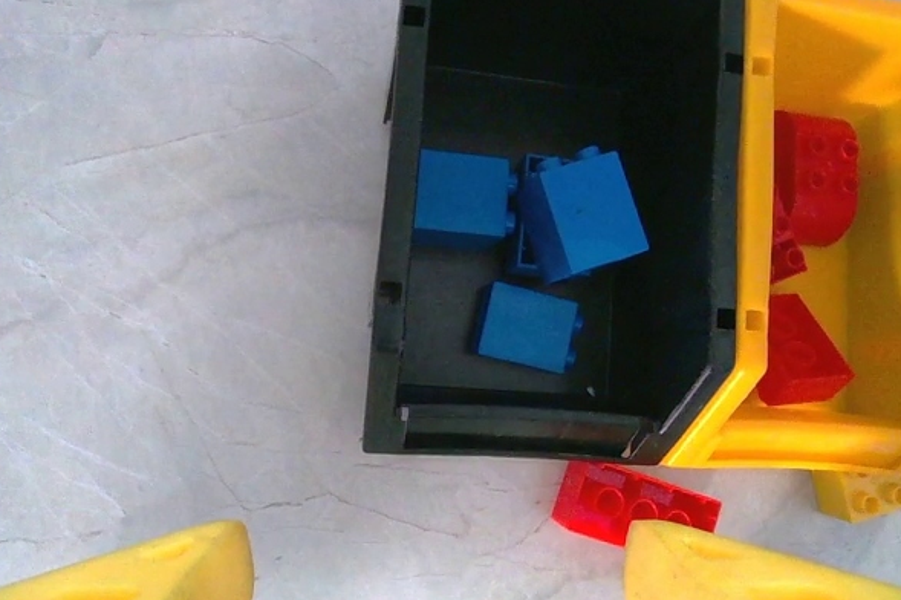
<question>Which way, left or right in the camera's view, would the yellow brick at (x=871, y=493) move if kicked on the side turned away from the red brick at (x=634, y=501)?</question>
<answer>Left.</answer>
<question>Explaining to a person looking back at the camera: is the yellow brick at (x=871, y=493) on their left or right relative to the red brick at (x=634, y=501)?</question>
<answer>Left.</answer>
